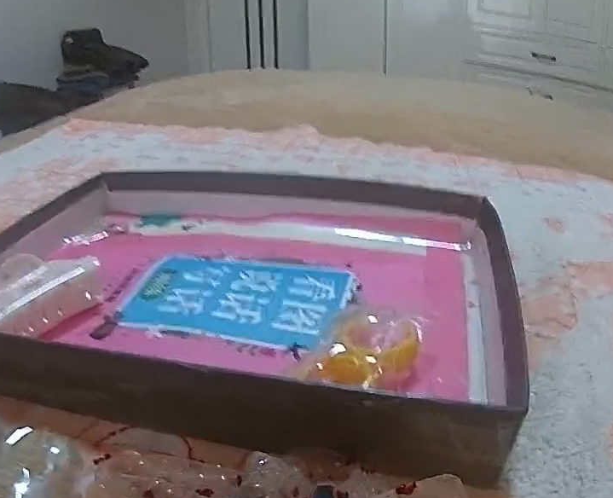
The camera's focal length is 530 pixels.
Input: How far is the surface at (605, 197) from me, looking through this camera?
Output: 20.3in.
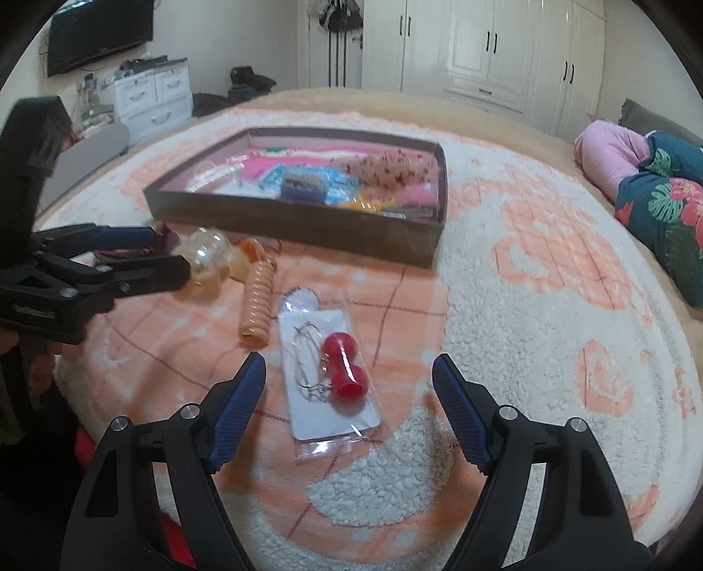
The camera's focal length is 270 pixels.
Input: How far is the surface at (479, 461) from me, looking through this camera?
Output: 2.4in.
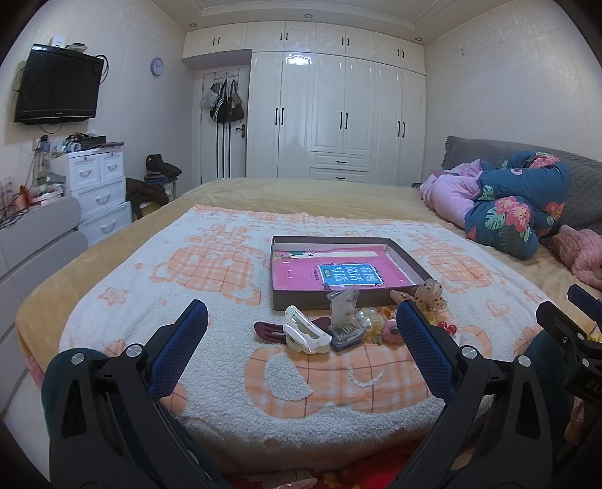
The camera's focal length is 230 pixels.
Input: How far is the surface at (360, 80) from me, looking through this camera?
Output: 93.9in.
